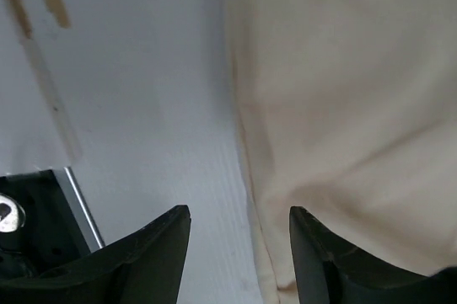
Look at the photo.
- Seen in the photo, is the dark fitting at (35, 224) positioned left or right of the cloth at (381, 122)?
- Left.
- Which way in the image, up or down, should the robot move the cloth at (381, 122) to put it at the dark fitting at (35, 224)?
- Down.
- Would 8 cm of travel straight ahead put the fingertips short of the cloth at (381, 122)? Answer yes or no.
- No.
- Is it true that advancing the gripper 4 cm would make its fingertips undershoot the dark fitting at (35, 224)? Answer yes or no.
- No.
